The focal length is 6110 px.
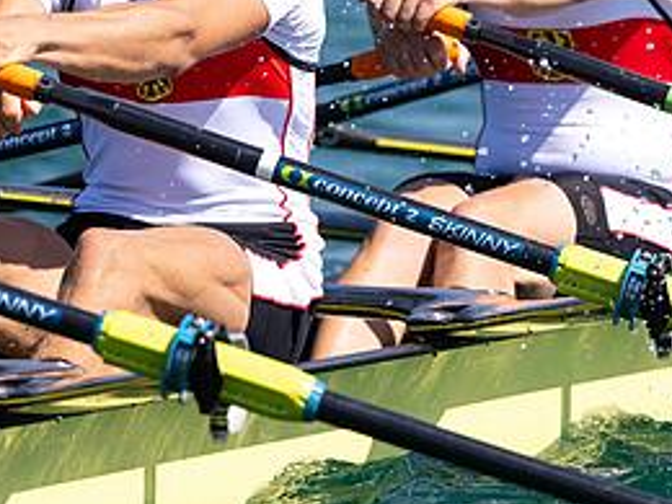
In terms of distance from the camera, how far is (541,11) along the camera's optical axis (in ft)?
49.1

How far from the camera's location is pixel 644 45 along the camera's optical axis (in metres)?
15.4

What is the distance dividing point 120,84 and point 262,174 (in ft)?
1.33

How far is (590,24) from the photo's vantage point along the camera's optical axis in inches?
604

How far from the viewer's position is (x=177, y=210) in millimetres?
13669

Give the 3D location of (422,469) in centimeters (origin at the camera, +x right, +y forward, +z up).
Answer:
(21, 1456, -52)

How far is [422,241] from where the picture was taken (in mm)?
15254

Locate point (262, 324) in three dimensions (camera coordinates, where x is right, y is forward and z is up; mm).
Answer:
(-163, 13534, -160)

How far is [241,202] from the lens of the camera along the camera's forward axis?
1371 cm

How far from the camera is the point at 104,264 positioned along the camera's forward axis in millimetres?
12856

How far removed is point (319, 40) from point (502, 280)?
1406mm

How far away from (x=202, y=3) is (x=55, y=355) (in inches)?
34.8

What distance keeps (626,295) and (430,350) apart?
0.91 meters

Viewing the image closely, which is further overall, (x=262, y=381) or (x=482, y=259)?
(x=482, y=259)

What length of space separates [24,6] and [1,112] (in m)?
0.29

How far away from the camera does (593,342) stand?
50.2 ft

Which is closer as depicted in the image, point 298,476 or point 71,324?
point 71,324

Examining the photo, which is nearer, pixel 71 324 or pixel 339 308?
pixel 71 324

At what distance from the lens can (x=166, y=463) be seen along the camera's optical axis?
1320cm

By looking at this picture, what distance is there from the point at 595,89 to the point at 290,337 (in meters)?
1.92

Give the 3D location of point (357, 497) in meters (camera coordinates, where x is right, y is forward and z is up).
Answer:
(0.05, 14.09, -0.57)
